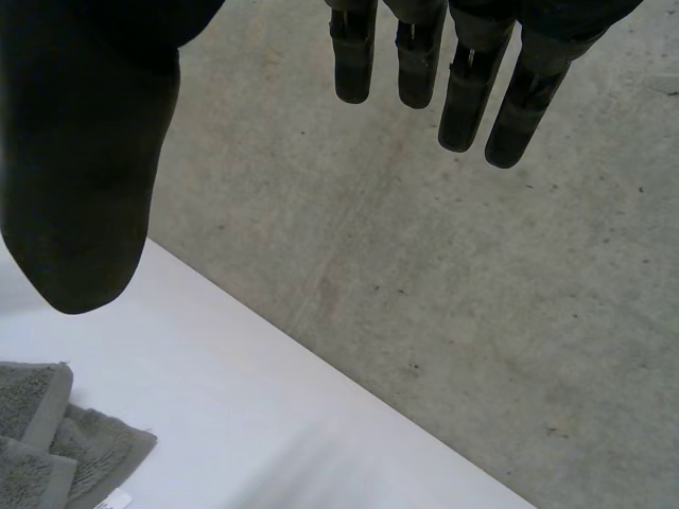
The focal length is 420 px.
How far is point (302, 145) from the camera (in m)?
0.705
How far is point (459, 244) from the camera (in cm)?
61.6
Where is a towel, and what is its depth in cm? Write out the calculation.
Pixel: (107, 448)
Opposite edges: (51, 445), (126, 479)
Apparent size = sqrt((126 - 51)^2 + (479 - 445)^2) = 82 px
Real size ≈ 6.2 cm
Distance = focal length * real size / apparent size = 420 * 6.2 / 82 = 31.8 cm
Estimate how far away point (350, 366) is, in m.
0.684
